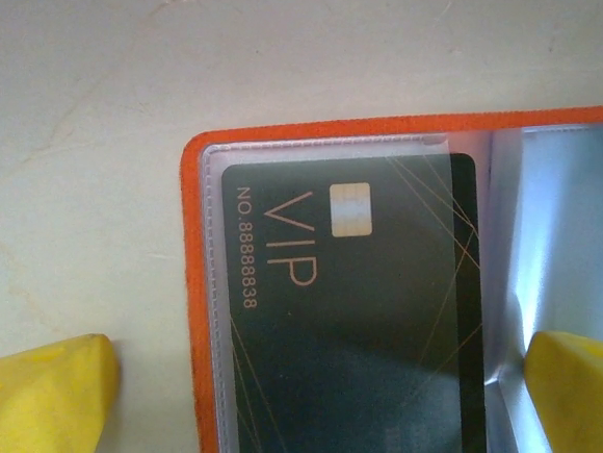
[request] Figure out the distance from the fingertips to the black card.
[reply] It's 1.9 cm.
